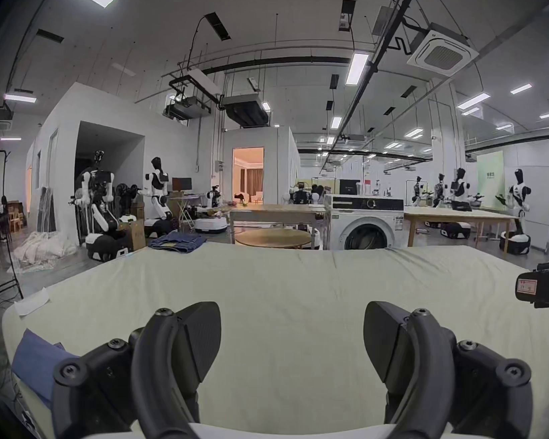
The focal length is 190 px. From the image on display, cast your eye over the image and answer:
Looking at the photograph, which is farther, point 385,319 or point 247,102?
point 247,102

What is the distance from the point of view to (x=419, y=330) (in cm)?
6.4

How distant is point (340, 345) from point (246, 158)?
7.04 meters

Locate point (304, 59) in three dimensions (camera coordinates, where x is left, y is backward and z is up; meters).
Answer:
(-0.545, -2.941, 3.257)

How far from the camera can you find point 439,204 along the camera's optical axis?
390.0cm

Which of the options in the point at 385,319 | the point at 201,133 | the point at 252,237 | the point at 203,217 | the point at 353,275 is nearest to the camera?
the point at 385,319

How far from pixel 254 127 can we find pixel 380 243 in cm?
610.1

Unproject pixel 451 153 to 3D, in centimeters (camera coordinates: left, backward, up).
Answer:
(-585.4, -422.8, 222.4)

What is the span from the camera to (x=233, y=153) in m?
6.42

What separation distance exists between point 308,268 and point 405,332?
2.234 ft

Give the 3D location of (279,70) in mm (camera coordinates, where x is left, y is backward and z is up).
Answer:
(-78, -5332, 5199)

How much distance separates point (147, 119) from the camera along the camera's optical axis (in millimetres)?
3835

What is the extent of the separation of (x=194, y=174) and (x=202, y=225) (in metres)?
2.89

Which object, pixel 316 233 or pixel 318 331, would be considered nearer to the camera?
pixel 318 331

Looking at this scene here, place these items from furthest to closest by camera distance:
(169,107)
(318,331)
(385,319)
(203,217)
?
(169,107)
(203,217)
(318,331)
(385,319)

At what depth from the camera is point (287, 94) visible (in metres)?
7.01

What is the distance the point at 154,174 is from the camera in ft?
10.11

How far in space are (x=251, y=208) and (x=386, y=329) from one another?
1554 millimetres

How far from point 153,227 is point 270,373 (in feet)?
11.81

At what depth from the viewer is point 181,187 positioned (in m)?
4.91

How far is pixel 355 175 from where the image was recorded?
7477 mm

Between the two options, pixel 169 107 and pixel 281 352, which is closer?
pixel 281 352

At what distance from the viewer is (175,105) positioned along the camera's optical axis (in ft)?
14.59
